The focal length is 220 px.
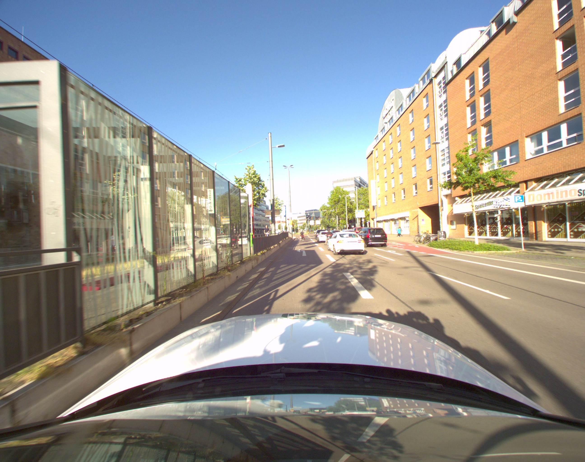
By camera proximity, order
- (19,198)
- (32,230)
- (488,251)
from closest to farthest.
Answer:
(488,251) → (32,230) → (19,198)

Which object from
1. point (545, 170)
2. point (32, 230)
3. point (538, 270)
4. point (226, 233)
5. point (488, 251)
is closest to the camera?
point (226, 233)

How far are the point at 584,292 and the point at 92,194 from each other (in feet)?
31.1

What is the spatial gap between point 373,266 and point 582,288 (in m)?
5.41

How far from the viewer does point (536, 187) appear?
16382mm

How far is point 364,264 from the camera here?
9681 millimetres

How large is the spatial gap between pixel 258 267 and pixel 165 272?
5216mm

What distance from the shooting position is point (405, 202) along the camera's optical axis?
36566mm

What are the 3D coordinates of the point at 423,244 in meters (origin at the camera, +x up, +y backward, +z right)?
(-1.39, -20.77, 12.01)

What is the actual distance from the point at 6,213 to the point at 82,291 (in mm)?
36400

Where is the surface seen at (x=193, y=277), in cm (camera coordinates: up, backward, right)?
(-97, -450, -212)

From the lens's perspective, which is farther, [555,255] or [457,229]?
[457,229]

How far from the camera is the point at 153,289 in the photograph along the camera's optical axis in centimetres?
331

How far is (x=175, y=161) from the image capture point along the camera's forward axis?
13.2 ft

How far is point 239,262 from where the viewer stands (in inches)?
306

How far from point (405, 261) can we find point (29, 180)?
35.6m

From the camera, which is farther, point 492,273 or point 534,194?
point 534,194

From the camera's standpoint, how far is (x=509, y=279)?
21.5ft

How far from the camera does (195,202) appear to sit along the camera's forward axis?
4674mm

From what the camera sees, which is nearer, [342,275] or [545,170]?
[342,275]

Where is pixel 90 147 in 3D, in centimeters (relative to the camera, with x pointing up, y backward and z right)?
(89, -239, -225)

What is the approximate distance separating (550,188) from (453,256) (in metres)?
9.93

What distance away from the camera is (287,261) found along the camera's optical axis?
11.0 metres
